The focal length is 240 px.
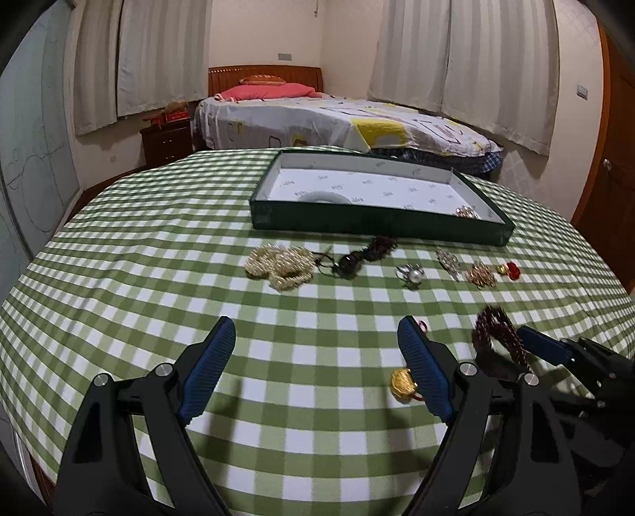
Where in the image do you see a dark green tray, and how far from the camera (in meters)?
(381, 224), 0.249 meters

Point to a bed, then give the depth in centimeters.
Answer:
(337, 119), 60.4 centimeters

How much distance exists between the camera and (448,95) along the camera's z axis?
138.5 centimetres

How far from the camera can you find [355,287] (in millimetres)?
200

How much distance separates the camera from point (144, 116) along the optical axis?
1569 mm

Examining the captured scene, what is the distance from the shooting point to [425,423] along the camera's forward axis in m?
0.11

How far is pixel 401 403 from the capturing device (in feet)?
0.40

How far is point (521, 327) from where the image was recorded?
148 mm

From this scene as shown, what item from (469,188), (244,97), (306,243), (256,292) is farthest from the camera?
(244,97)

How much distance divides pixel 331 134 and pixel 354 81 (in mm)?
2140

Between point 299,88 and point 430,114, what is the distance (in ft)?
4.02

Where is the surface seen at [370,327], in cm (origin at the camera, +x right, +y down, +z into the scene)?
(3.8, 5.1, 16.8)

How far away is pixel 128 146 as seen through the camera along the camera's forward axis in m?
1.64

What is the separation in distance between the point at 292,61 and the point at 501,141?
2337 millimetres

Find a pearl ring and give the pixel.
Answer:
[413,275]

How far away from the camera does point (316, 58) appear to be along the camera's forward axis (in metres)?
2.27

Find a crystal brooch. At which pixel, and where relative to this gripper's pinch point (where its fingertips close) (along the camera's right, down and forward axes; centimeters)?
(449, 260), offset (13.5, -3.1, 9.5)

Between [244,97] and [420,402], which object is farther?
[244,97]

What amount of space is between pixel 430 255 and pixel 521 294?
119 millimetres

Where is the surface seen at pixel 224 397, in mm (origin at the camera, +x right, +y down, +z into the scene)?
(-55, 84, 120)

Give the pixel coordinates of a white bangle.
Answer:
(324, 197)

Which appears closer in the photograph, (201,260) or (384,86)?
(201,260)
